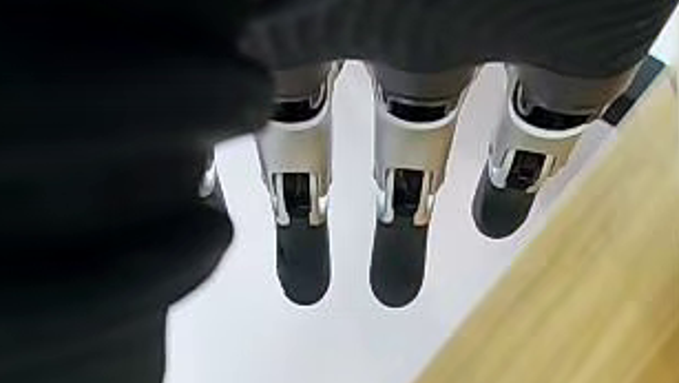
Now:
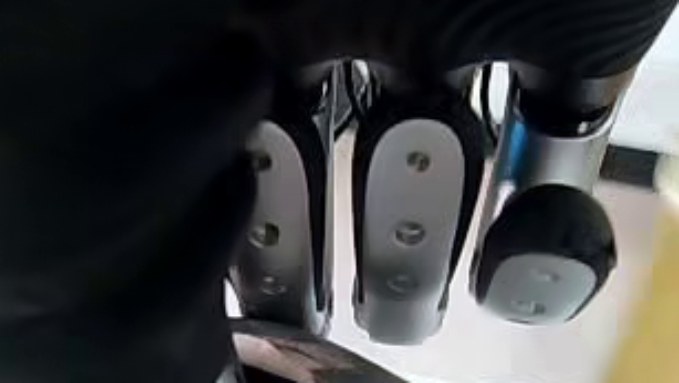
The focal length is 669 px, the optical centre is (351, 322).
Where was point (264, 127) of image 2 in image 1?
moved
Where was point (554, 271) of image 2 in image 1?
moved
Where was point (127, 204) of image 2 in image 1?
on the gripper
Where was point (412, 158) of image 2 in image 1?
moved
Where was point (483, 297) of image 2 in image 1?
moved
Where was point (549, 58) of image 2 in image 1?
on the gripper
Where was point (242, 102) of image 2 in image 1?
on the gripper
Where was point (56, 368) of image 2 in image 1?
on the gripper
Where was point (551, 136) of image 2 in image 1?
on the gripper
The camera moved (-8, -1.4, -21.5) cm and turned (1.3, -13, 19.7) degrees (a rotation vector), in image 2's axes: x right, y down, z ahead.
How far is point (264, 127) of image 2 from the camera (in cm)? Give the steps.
Match in image 1: it moved, so can't triangulate
Depth ≈ 8.9 cm
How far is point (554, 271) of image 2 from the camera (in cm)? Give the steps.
Match in image 1: it moved, so can't triangulate
Depth ≈ 11.5 cm
